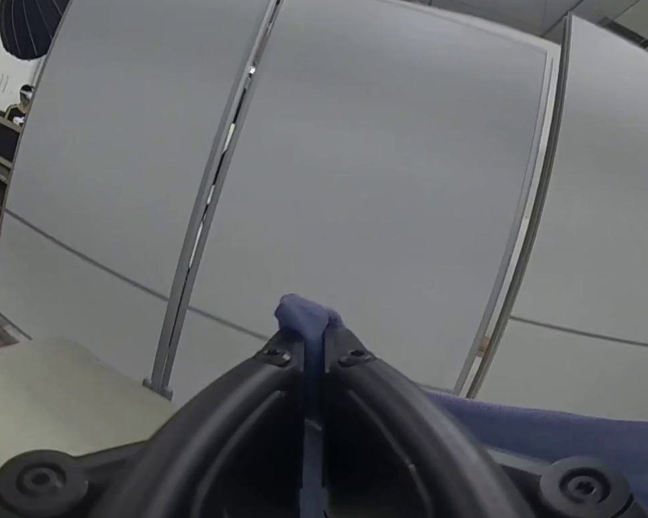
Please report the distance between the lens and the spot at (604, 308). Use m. Close to 1.157 m.
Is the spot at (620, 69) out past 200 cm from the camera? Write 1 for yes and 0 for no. 0
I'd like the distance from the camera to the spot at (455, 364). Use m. About 1.255 m from the camera.
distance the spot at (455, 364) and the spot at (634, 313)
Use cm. 72.7 cm or so.
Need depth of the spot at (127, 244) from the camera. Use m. I'd say 1.329 m.
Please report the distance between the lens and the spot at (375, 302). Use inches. Estimated at 49.6 in.
